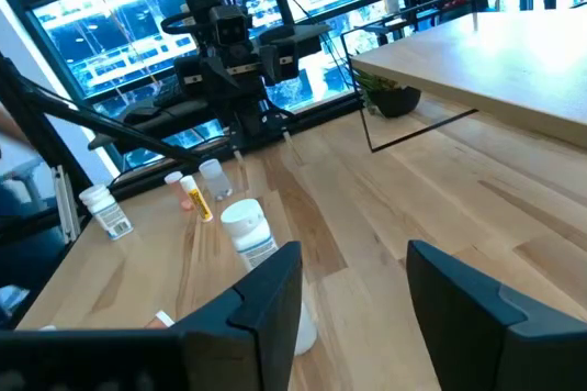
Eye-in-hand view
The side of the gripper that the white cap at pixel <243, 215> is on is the left.
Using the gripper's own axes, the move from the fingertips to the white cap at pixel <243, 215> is 3.6 inches to the left, 3.2 inches down and 8.3 inches forward.
